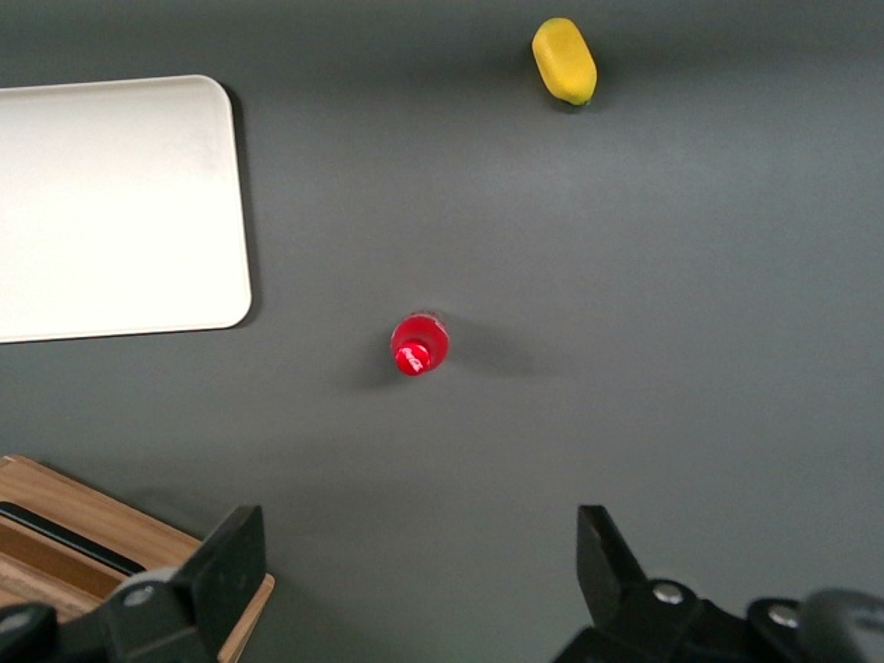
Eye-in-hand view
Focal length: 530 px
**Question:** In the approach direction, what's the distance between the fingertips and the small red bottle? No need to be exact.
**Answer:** 336mm

